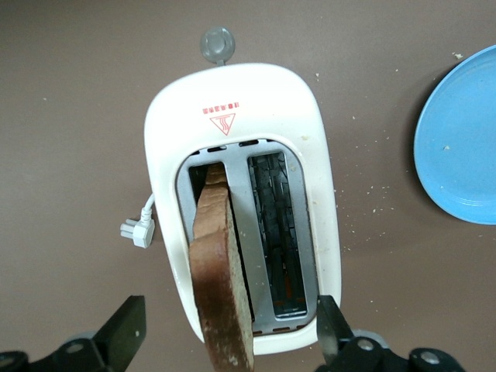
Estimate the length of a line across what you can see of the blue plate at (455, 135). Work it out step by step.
Real span ≈ 16.3 cm
Opposite edges: (454, 68), (454, 215)
Apparent span = 215 − 68 = 147 px
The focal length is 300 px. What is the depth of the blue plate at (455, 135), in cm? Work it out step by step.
Depth = focal length × real span / apparent span = 300 × 16.3 / 147 = 33.3 cm
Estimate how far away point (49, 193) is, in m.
0.381
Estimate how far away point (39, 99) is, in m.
0.355
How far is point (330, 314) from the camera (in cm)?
12.9
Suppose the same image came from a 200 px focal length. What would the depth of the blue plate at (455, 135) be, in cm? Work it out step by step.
Depth = focal length × real span / apparent span = 200 × 16.3 / 147 = 22.2 cm
